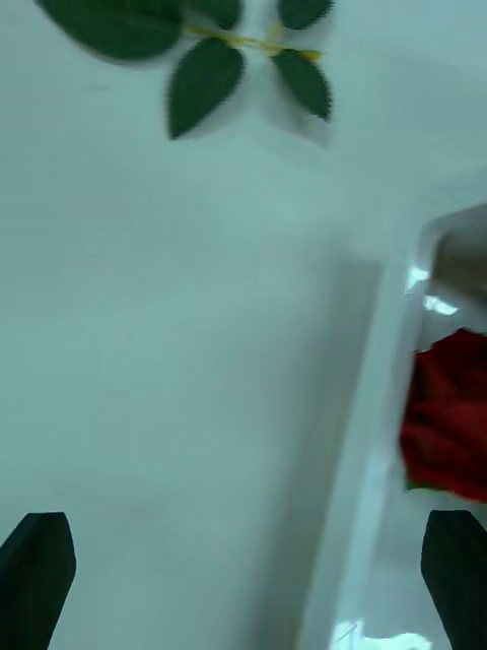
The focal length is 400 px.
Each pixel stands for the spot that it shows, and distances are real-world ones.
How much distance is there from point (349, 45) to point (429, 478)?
23.2 centimetres

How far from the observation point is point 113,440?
196mm

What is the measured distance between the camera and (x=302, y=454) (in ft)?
0.69

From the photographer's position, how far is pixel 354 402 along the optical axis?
21.4cm

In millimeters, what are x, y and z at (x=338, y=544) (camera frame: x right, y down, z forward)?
(46, 100, 181)

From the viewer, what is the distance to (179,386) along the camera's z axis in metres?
0.20

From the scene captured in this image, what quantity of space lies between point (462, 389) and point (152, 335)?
0.478 feet

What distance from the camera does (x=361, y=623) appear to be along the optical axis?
0.20 metres

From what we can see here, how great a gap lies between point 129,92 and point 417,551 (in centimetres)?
28.3

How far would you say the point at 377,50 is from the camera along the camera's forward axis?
227 mm

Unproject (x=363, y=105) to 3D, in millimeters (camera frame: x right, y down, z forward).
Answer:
(71, -125, 224)

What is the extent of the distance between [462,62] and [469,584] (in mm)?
276

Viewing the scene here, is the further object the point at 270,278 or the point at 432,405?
the point at 270,278

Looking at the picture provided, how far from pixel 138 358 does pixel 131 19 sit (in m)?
0.17

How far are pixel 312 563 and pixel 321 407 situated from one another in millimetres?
82

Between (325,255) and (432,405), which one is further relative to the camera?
(325,255)

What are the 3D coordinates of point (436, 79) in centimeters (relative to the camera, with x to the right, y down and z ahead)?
(11.7, -14.5, 23.2)

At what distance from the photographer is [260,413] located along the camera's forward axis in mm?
208

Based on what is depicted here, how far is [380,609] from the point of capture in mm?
204

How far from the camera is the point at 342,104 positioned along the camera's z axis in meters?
0.22
